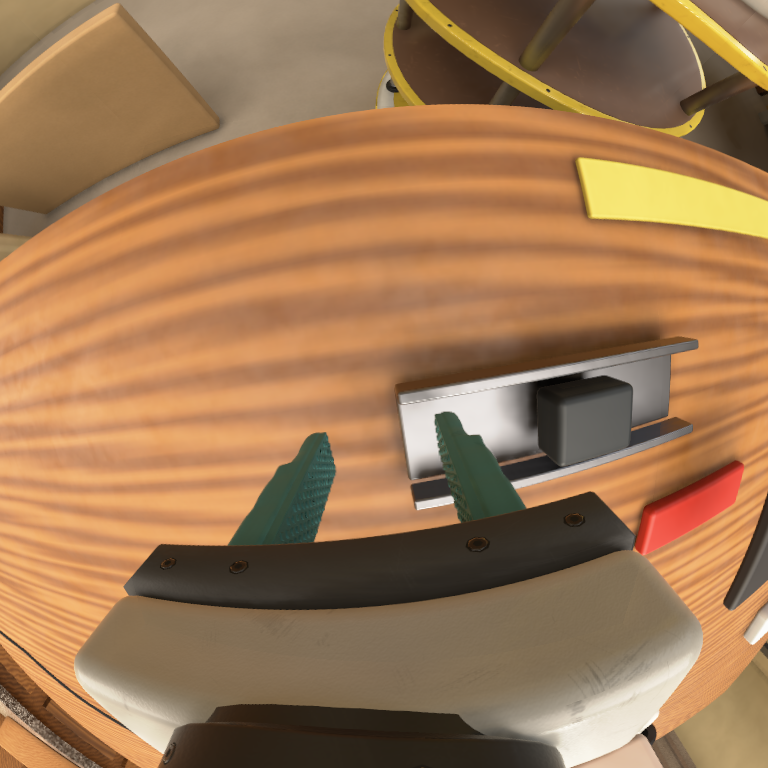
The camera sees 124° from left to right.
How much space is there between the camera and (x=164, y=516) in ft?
0.835

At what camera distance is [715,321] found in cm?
23.8

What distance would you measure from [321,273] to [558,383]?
0.180 m

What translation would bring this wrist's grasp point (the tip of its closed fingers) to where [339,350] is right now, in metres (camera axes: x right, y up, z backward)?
(-0.029, 0.053, -0.048)

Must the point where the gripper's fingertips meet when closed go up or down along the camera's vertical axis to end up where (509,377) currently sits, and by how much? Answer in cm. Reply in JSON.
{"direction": "up", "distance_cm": 3.5}

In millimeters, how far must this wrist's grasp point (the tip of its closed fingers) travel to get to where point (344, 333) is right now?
83

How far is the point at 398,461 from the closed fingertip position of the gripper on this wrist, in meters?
0.072

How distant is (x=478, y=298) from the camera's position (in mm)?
227

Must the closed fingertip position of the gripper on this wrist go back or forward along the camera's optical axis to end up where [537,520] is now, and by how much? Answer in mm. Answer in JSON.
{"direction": "back", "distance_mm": 119}

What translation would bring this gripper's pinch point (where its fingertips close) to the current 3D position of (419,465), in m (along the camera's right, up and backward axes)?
(0.025, -0.025, -0.055)

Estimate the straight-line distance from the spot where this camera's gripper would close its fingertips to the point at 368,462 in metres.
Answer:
0.071

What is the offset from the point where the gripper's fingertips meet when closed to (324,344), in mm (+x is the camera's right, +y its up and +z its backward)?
(-39, 57, -47)

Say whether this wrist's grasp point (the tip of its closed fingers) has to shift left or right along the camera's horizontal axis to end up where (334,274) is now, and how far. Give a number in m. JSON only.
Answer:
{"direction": "left", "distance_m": 0.032}

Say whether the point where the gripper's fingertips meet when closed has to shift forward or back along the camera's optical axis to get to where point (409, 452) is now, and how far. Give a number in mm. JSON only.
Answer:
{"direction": "forward", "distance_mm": 53}

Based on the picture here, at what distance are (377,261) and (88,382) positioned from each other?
0.258m

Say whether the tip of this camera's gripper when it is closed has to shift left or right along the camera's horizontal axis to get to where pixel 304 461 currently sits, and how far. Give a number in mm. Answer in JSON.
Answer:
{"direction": "left", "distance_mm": 34}

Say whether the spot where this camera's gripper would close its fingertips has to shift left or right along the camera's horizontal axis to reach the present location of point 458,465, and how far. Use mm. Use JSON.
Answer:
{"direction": "right", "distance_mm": 26}

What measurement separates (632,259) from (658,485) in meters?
0.222

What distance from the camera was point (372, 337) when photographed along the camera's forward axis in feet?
0.755

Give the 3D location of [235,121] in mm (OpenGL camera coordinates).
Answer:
(-475, 839, -842)
